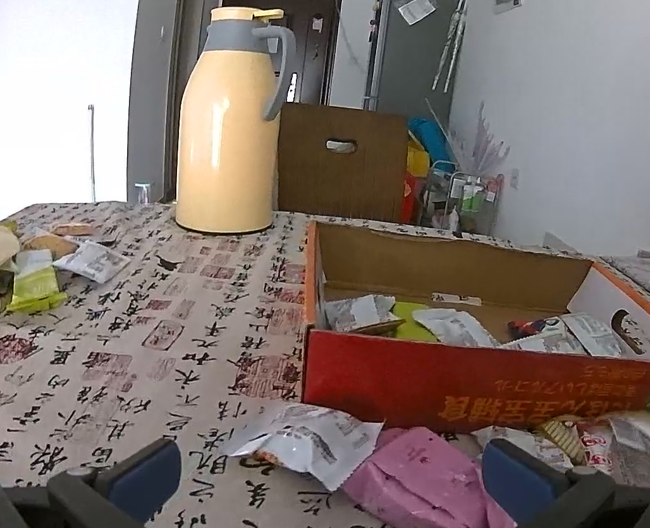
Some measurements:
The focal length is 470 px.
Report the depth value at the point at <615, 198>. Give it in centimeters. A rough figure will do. About 123 cm
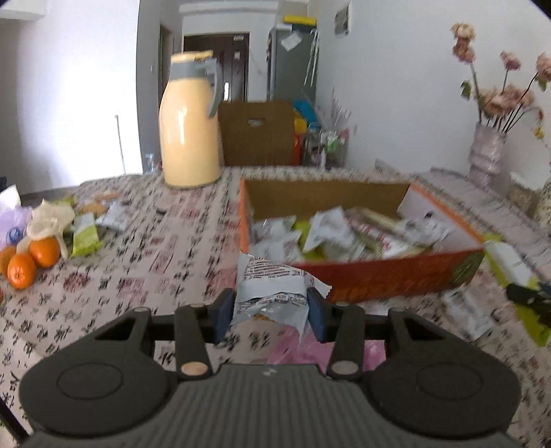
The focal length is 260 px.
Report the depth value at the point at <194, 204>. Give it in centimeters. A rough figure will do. About 48 cm
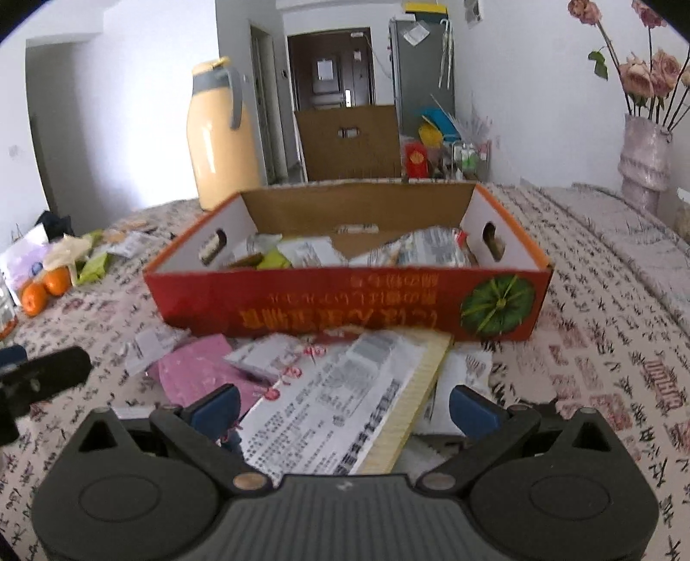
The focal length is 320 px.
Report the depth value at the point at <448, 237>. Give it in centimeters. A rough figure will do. About 28 cm
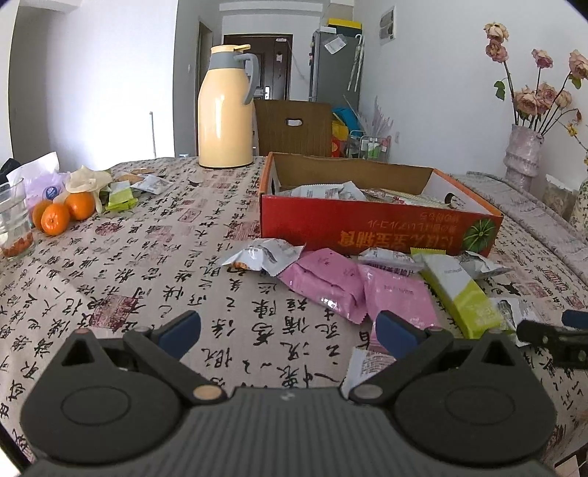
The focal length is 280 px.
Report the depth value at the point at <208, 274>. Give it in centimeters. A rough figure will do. About 27 cm
